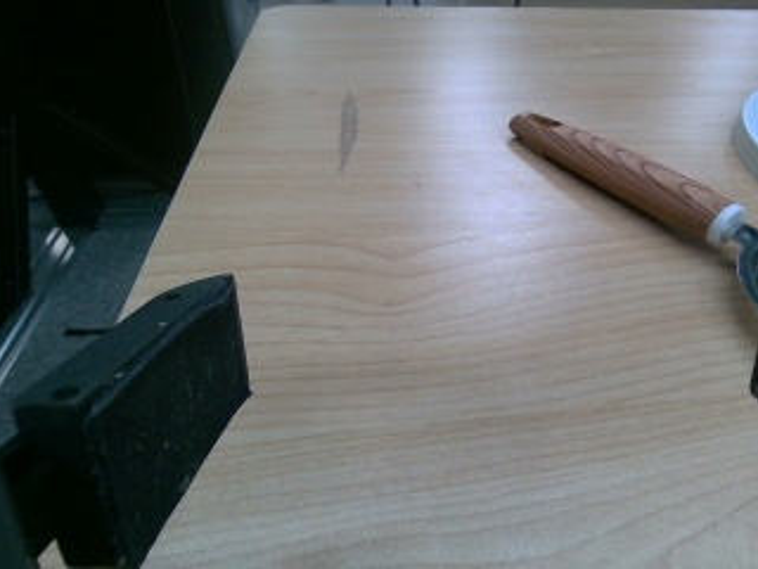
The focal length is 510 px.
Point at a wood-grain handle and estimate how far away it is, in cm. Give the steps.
Position in the image: (669, 195)
Endpoints: (614, 196), (634, 156)
Size in pixels = √((634 − 614)² + (196 − 156)²) = 45 px
True size ≈ 1.9 cm
Distance = focal length × true size ÷ size in pixels = 510 × 1.9 ÷ 45 = 21.5 cm
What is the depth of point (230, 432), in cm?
13.7
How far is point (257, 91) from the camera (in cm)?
30.4
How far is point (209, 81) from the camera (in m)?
1.262
